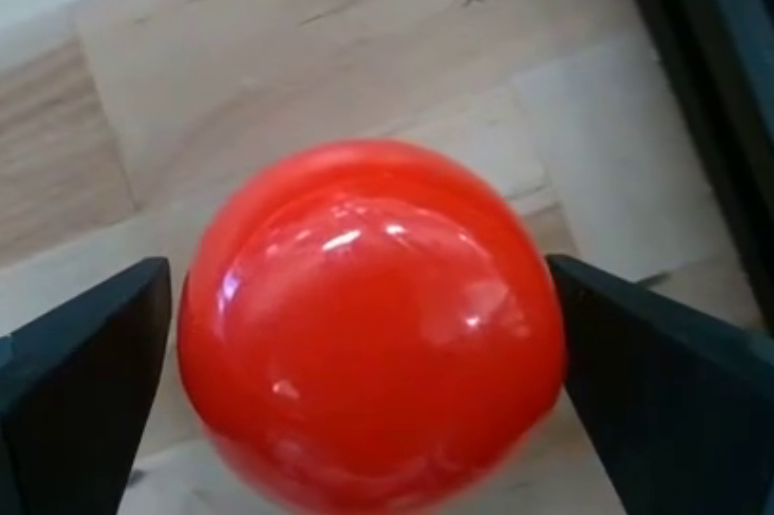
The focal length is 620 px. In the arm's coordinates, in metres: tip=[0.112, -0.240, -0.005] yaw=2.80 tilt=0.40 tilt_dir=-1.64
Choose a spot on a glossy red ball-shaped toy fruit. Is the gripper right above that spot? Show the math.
Glossy red ball-shaped toy fruit: pixel (369, 322)
Going straight down, the gripper lands at: (361, 284)
Offset right in the image ≈ 0.001 m
Offset up in the image ≈ -0.001 m
Image right, in the arm's axes = (cos(yaw), sin(yaw)) = (cos(2.80), sin(2.80)) = (-0.942, 0.335)
Image up, in the arm's axes = (-sin(yaw), cos(yaw)) = (-0.335, -0.942)
Move = offset right · image right + offset up · image up = 0.001 · (-0.942, 0.335) + (-0.001) · (-0.335, -0.942) = (-0.001, 0.001) m
New position = tip + move = (0.112, -0.240) + (-0.001, 0.001) = (0.111, -0.239) m
Length of the move = √((-0.001)² + 0.001²) = 0.001 m
Lined up (within 0.02 m)? 0.001 < 0.02, so yes
